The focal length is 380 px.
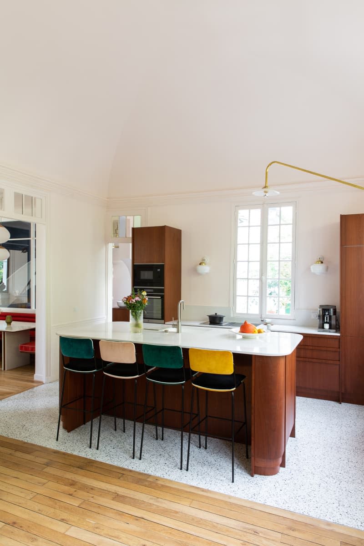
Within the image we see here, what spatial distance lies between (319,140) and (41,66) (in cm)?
358

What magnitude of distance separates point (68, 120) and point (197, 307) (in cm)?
340

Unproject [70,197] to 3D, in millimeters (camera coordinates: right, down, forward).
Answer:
(-1779, -1207, 6031)

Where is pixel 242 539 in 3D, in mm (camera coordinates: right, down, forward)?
(361, 1595, 2268)

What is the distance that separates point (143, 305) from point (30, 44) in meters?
2.89

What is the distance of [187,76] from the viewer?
4902 millimetres

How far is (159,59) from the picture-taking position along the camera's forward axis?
15.6 feet

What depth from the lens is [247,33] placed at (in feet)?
13.4

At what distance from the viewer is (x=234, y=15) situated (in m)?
3.81

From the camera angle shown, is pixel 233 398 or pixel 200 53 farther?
pixel 200 53

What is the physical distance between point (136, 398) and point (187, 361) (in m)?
0.60

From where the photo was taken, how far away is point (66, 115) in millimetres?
4980

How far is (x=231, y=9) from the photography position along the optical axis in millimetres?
3740

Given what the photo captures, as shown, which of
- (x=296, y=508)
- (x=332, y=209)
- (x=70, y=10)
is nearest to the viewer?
(x=296, y=508)

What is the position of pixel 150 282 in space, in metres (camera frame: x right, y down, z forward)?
(-0.51, 0.16, 6.07)

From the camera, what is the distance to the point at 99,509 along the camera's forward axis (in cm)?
256

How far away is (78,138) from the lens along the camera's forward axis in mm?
5469

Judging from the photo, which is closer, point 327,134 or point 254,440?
point 254,440

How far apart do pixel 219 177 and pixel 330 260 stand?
6.93ft

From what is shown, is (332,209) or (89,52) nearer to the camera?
(89,52)

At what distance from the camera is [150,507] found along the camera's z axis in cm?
258

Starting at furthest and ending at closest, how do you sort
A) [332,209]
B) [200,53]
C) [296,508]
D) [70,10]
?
1. [332,209]
2. [200,53]
3. [70,10]
4. [296,508]

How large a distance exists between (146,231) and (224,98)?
2.28m
